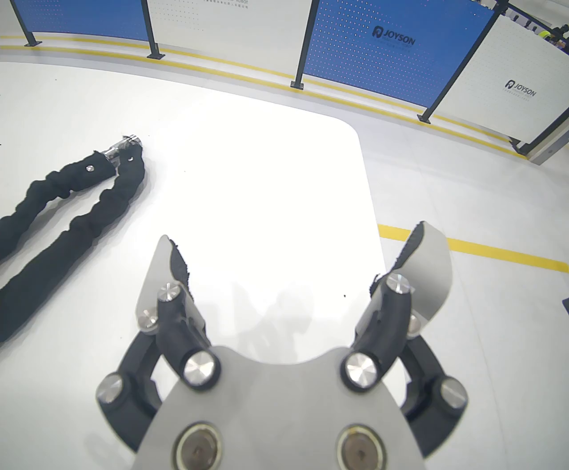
Question: Please tell me the depth of the short silver lock cylinder at (122, 145) as seen from the camera.
1. 261mm
2. 442mm
Answer: 1

Question: How far back is the spot at (133, 289) relative to the spot at (419, 231), as seen by the camera?
1. 153mm
2. 91mm
Answer: 2

Question: Does the spot at (445, 390) lie farther from the camera than the spot at (371, 130)?
1. No
2. Yes
Answer: 1

